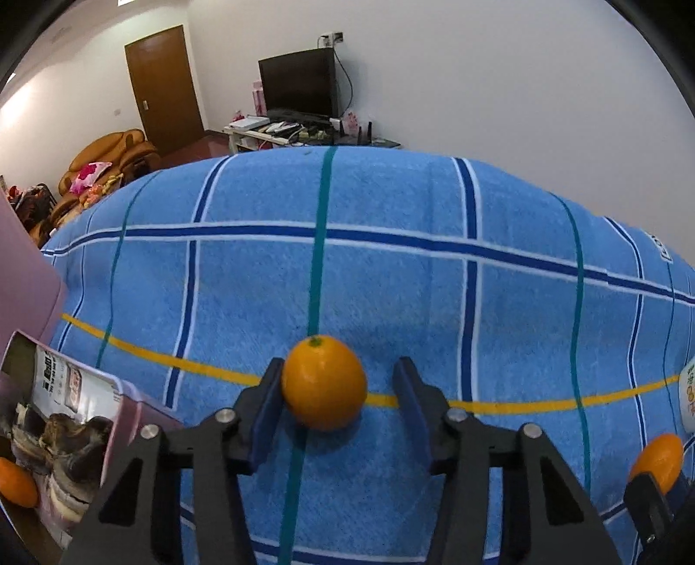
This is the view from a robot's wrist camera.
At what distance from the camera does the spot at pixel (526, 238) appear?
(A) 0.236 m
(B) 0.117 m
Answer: (B) 0.117 m
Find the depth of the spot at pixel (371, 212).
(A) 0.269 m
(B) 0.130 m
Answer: (B) 0.130 m
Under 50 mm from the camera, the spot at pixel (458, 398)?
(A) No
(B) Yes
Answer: (A) No
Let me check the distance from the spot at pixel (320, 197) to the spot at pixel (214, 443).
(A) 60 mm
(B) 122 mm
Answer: (B) 122 mm
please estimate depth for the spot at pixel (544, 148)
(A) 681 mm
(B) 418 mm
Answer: (A) 681 mm
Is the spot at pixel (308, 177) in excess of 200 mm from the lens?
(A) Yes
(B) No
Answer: (B) No
